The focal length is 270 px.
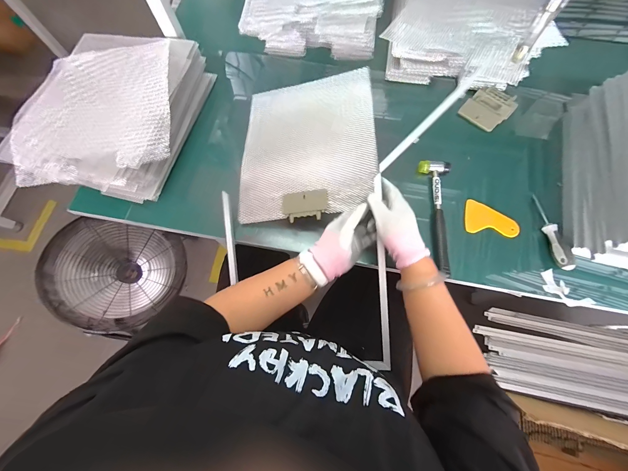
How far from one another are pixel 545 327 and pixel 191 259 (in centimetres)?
127.8

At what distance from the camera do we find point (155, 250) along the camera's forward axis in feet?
3.405

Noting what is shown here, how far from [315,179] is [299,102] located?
0.606 ft

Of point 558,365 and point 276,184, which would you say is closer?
point 276,184

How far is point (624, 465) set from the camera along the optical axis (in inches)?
26.40

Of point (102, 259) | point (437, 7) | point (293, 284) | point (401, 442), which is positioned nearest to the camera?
point (401, 442)

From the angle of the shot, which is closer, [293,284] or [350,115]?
[293,284]

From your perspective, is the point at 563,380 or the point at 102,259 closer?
the point at 563,380

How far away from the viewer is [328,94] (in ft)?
1.847

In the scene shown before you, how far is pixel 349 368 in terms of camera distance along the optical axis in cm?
31.7

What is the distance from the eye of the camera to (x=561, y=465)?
78.4cm

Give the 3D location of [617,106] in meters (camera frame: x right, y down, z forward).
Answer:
(0.534, -0.226, 0.471)

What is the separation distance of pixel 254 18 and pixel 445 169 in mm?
515

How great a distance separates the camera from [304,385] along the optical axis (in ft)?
0.955

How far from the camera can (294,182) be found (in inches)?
20.24

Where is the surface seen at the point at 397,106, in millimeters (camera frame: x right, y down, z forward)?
(220, -337, 702)

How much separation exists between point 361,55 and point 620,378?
0.965 m

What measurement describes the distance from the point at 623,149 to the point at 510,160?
0.314 m

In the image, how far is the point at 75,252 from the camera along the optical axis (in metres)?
0.876

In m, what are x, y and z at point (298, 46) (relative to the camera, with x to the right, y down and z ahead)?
(-0.039, -0.482, 0.682)

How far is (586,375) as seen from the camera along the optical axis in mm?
625

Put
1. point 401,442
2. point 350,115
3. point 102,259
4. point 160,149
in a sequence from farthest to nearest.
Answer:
point 102,259 > point 350,115 > point 160,149 > point 401,442

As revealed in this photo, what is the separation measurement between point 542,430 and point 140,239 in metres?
1.336
